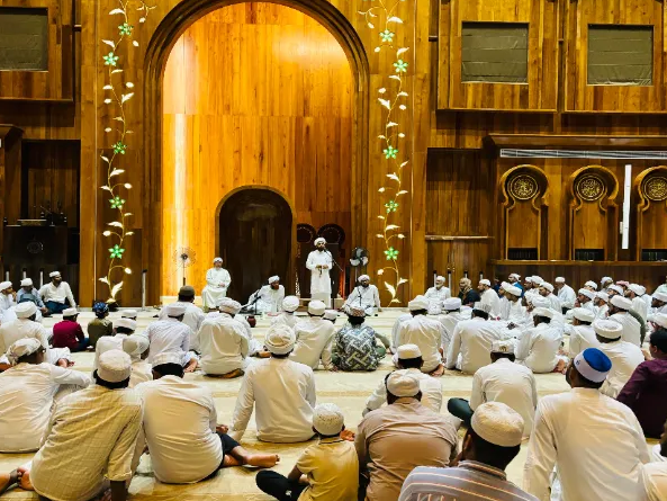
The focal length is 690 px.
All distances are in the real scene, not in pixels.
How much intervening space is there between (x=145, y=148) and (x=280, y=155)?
297 cm

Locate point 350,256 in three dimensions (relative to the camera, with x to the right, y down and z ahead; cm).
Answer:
(28, 9, 1161)

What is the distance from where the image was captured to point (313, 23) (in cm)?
1261

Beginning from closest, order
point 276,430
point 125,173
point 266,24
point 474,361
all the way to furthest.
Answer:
point 276,430
point 474,361
point 125,173
point 266,24

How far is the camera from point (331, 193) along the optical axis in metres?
12.7

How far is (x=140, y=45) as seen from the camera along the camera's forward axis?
10.2m

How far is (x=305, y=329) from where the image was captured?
626cm

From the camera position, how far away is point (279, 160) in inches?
498

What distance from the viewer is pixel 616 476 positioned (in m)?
3.07

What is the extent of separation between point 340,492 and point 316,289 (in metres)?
7.24

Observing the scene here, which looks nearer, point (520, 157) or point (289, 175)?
point (520, 157)

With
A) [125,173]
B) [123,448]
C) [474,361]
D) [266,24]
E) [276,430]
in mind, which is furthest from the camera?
[266,24]

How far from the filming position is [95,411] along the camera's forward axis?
318 centimetres

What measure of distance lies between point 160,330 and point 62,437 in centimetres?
256

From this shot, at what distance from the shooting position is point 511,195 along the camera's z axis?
1069 cm

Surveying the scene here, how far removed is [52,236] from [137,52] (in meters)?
2.99

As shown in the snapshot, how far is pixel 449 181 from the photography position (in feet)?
37.2

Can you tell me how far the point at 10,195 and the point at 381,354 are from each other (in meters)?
6.85

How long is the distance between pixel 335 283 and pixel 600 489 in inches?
352

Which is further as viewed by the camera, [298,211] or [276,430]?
[298,211]

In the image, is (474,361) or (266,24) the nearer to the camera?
(474,361)

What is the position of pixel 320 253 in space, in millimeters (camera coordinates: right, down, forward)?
(-202, 50, 10327)

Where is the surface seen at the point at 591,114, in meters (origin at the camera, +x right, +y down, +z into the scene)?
(4.06, -2.14, 10.91)
